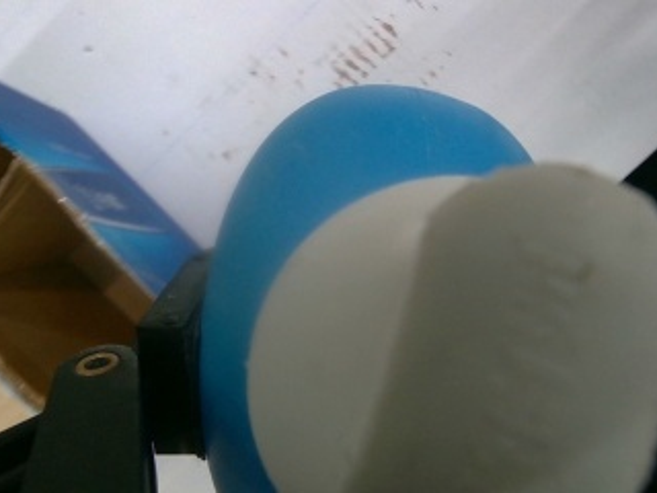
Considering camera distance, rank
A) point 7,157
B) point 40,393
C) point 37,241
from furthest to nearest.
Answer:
1. point 7,157
2. point 37,241
3. point 40,393

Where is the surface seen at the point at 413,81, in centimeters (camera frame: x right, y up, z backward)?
(7.5, 14.6, -39.5)

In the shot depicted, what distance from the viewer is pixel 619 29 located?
397 mm

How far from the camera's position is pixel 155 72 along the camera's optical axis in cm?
39.1

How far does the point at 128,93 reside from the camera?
0.39 metres

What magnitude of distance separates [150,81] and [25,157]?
0.19 meters

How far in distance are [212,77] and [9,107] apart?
0.17m

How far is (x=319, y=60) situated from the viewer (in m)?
0.39

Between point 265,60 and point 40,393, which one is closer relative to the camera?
point 40,393

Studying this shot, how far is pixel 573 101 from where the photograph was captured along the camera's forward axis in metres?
0.40

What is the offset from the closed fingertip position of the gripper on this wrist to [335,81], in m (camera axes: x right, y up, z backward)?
(0.001, 0.154, -0.280)

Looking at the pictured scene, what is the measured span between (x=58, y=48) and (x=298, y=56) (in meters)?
0.22

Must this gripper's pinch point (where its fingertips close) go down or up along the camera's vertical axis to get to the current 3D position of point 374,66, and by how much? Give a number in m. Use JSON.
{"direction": "up", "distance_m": 0.166}

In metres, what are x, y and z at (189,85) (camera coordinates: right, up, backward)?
(-0.124, 0.144, -0.392)

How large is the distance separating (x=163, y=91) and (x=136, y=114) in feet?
0.10

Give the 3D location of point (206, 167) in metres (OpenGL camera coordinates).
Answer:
(-0.110, 0.071, -0.396)

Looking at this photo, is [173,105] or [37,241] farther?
[173,105]

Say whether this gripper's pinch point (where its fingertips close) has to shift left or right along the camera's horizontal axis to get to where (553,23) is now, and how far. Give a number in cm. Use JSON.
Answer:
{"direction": "right", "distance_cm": 19.1}

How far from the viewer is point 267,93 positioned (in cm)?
39.4

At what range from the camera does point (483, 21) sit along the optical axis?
1.293ft

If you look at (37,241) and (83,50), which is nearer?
(37,241)

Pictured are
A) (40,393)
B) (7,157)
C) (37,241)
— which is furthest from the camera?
(7,157)

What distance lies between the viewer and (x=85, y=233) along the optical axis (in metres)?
0.38

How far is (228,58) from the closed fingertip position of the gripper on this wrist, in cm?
34.1

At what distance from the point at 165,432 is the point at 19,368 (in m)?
0.23

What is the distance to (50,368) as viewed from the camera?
0.891ft

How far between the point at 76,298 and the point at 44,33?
0.790 ft
